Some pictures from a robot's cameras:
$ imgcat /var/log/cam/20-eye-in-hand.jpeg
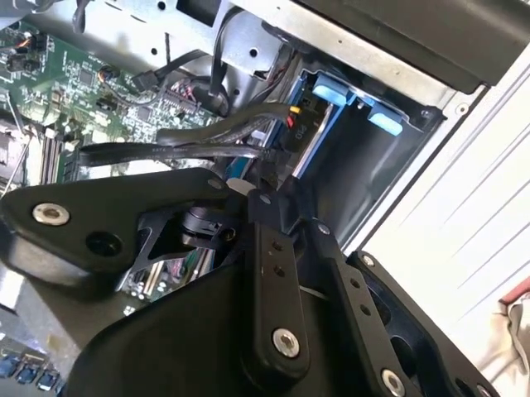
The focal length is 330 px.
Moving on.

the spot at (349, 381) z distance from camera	0.068 m
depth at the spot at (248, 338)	0.065 m
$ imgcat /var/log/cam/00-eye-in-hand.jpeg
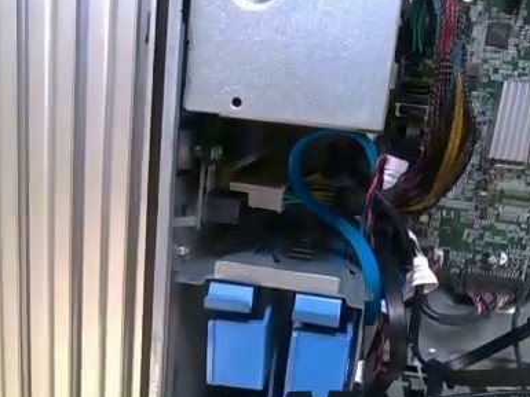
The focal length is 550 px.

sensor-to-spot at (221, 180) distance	0.219 m
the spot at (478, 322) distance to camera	0.320 m
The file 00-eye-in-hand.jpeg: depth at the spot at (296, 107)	0.168 m
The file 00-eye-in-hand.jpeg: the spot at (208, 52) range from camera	0.170 m
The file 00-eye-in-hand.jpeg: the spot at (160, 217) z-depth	0.177 m
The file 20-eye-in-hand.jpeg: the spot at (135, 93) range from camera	0.301 m
